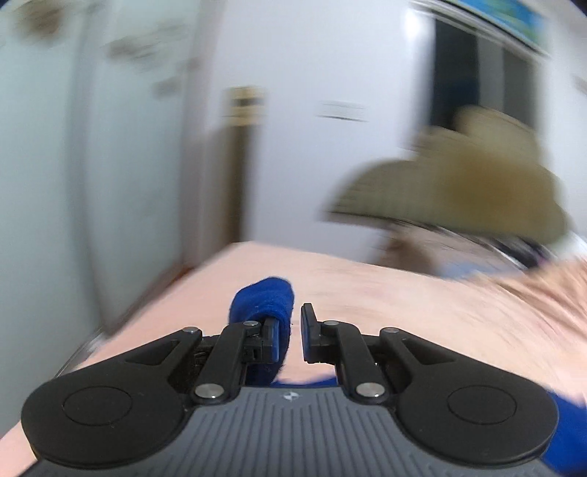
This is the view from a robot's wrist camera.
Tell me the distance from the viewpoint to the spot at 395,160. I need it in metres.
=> ~1.311 metres
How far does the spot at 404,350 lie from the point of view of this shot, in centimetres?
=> ~7.7 centimetres
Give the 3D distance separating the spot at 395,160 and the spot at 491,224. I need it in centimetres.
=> ~75.6 centimetres
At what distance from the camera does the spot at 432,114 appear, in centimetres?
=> ~130.6 centimetres
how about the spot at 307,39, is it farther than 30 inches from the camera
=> yes
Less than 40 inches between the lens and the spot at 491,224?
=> no
